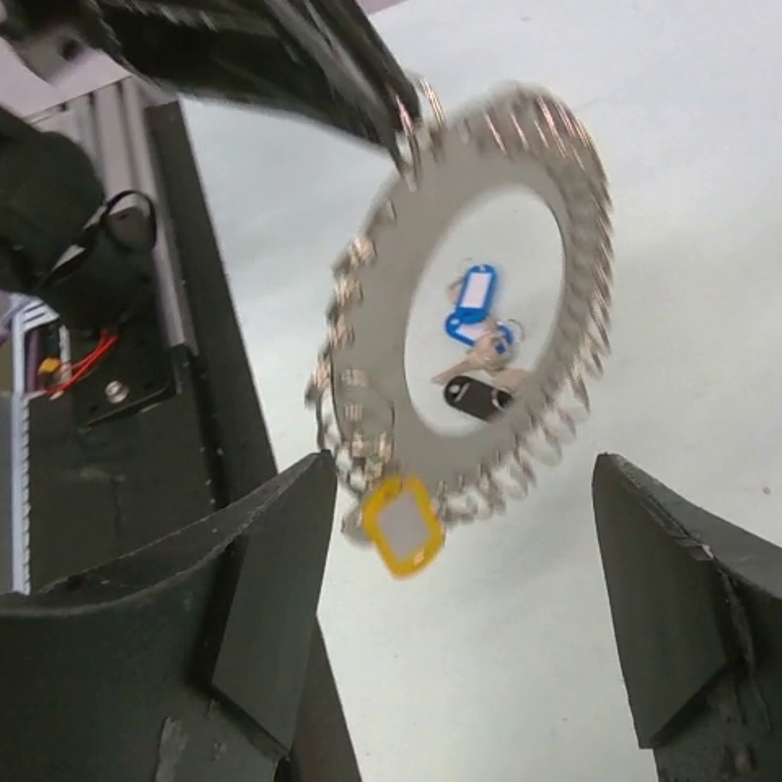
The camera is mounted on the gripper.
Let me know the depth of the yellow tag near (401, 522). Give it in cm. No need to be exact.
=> Around 20 cm.
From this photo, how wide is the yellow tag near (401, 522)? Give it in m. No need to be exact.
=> Around 0.02 m.
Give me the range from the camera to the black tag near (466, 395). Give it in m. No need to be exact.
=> Around 0.39 m.
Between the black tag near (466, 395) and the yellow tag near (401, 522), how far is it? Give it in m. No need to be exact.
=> Around 0.20 m.
